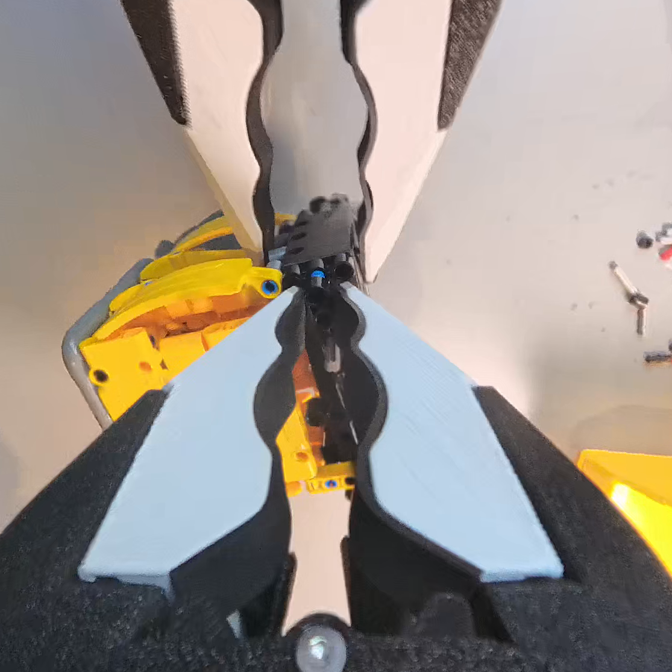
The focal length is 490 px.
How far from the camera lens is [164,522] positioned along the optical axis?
6.9 cm

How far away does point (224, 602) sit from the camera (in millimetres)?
69

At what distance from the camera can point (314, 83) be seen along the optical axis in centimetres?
24.9

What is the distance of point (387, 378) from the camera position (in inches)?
3.84

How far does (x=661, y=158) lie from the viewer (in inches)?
11.52

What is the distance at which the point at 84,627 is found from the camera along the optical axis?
5.6 centimetres

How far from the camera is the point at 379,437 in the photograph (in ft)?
0.275

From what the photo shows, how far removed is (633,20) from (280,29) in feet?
0.760

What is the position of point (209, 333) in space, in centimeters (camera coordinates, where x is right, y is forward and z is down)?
(-4.2, 15.8, -0.1)

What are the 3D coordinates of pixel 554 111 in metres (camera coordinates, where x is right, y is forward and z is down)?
(0.121, 0.275, -0.125)

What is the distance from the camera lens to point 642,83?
27.9 centimetres

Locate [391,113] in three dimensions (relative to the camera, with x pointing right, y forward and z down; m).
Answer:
(0.016, 0.141, -0.064)

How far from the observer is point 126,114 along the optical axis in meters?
0.238
